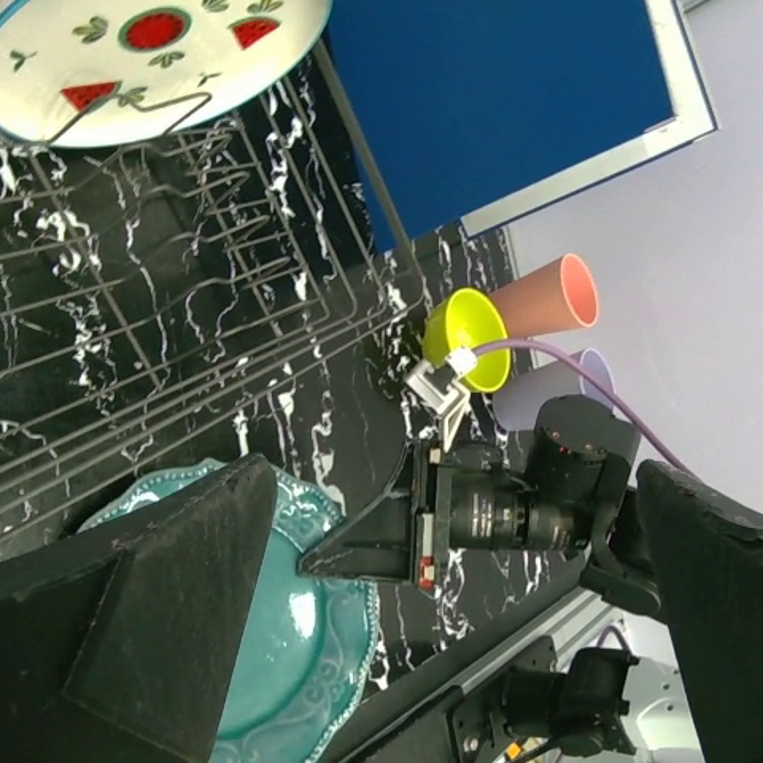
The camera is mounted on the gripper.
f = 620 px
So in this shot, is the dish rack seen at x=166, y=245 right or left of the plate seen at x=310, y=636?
left
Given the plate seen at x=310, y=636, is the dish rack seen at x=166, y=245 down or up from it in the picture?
up
